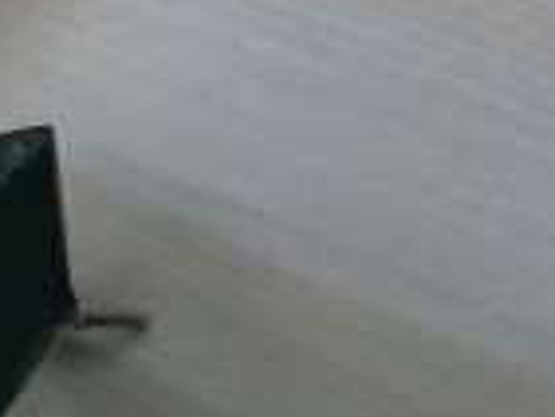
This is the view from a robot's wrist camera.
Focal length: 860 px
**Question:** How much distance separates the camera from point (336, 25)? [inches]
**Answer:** 4.7 in.

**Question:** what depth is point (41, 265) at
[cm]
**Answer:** 8.7 cm.

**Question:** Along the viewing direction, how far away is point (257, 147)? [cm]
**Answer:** 11.5 cm.

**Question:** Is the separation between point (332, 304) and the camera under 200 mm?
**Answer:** Yep.

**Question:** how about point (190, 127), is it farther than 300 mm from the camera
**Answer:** Nope.

